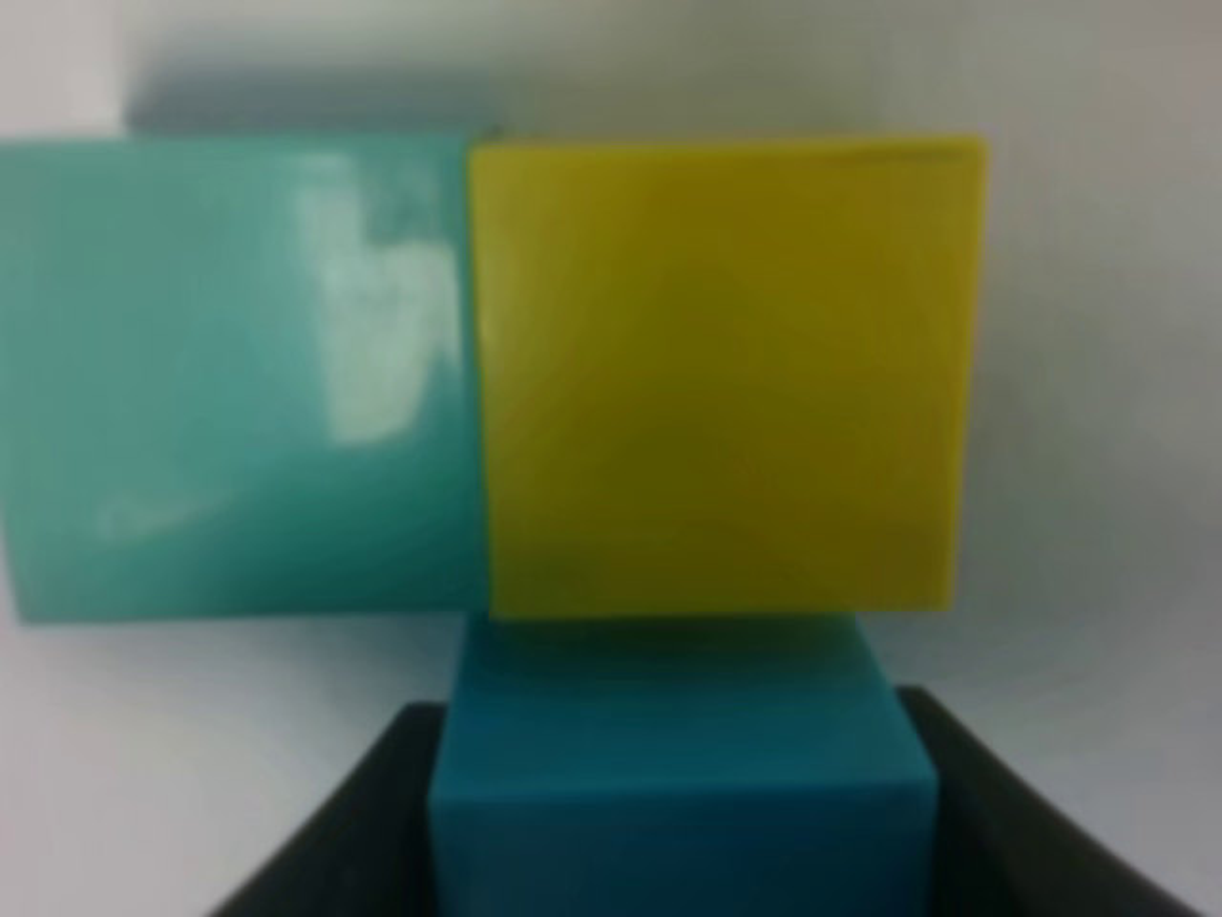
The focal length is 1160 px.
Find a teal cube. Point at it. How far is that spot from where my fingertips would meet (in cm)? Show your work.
Where the fingertips would meet: pixel (639, 749), depth: about 12.0 cm
Teal cube: pixel (239, 421), depth: about 10.3 cm
Ahead = object depth - fingertip depth = 10.3 - 12.0 = -1.7 cm
Right of the fingertips: about -3.6 cm
Down from the fingertips: about -3.3 cm
Straight-line distance = sqrt(ahead^2 + right^2 + down^2) = sqrt((-1.7)^2 + (-3.6)^2 + (-3.3)^2) = 5.2 cm
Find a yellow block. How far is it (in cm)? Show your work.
Location: (728, 329)
Opposite edges: (482, 381), (967, 375)
Span in the image = sqrt((967 - 482)^2 + (381 - 375)^2) = 485 px
Physical span: about 4.3 cm
Distance from the camera = focal length * physical span / span in the image = 1160 * 4.3 / 485 = 10.3 cm
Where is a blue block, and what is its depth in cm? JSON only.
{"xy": [694, 768], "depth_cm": 10.9}
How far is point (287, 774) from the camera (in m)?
0.11
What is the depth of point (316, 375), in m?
0.10
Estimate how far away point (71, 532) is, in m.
0.11
